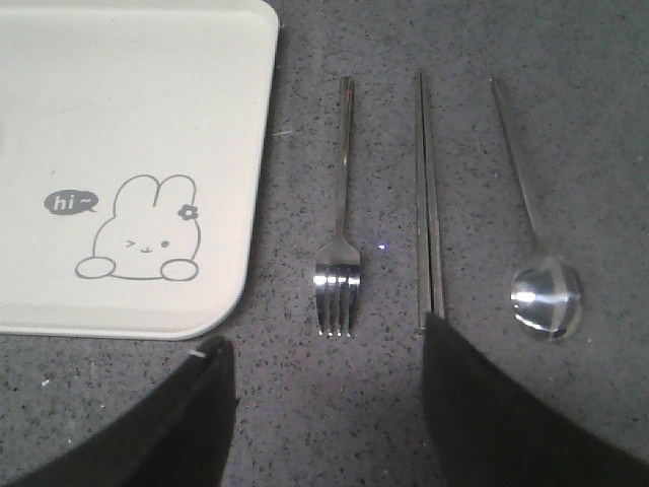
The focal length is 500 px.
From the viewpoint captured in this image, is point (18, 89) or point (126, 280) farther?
point (18, 89)

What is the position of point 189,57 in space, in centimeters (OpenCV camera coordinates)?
(-9.5, -12.5, 36.1)

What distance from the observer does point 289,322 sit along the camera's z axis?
26.3cm

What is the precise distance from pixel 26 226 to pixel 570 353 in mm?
306

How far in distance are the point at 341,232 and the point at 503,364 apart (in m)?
0.11

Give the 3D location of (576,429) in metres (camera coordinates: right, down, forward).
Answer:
(0.037, 0.029, 0.074)

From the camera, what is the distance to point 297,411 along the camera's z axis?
9.50 inches

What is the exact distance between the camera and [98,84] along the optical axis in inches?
13.74

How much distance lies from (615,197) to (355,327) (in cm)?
17.4

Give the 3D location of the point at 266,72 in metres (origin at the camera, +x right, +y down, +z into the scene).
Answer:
(-0.038, -0.110, 0.348)

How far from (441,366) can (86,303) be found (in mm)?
226

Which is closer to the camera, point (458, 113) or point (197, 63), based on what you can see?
point (458, 113)

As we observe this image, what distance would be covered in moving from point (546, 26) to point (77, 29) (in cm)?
34.8

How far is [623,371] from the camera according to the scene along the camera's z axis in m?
0.25

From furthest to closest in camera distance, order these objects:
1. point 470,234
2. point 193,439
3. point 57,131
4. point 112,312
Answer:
1. point 57,131
2. point 470,234
3. point 112,312
4. point 193,439

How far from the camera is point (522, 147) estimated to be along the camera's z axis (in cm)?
31.6

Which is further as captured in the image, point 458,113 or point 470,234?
point 458,113

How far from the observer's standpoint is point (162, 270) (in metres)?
0.28

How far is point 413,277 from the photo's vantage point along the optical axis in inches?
10.80

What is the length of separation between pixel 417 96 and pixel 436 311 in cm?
15.3

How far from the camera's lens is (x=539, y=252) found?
279mm

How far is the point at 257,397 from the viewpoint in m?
0.24

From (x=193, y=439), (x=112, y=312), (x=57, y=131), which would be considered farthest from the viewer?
(x=57, y=131)
